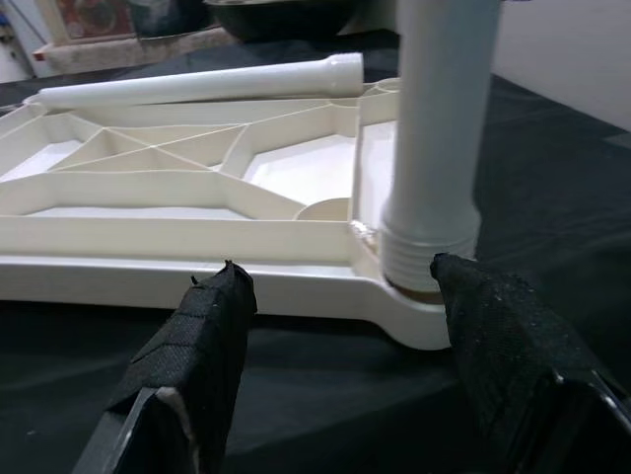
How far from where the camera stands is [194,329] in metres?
0.07

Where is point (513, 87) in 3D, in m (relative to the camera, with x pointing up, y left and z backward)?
(0.190, -0.247, -0.510)

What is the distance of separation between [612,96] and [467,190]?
0.38 metres

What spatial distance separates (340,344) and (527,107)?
15.40 inches

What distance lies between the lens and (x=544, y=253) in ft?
0.86

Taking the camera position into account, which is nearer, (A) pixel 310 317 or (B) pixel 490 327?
(B) pixel 490 327

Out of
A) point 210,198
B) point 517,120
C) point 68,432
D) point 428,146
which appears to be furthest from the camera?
point 517,120

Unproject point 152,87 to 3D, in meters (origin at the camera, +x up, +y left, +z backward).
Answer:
(0.167, 0.187, -0.449)

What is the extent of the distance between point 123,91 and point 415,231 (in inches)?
16.51

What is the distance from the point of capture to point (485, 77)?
14.4 centimetres

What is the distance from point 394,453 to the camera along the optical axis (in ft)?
0.57

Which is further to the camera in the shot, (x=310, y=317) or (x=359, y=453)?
(x=310, y=317)

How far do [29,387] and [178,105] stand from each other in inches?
12.96

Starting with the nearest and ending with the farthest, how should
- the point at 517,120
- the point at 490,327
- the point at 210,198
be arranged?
the point at 490,327 < the point at 210,198 < the point at 517,120

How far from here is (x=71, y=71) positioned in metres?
0.99

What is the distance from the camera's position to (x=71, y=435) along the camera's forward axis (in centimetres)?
18.6

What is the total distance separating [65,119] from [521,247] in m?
0.49

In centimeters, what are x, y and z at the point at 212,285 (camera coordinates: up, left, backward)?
(-1.1, 2.3, -8.8)

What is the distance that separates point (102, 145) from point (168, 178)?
0.14m

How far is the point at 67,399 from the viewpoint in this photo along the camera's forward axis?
20.2cm

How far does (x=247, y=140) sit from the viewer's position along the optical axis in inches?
15.21

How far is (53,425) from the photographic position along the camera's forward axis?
0.628 feet

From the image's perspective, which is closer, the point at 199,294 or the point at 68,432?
the point at 199,294
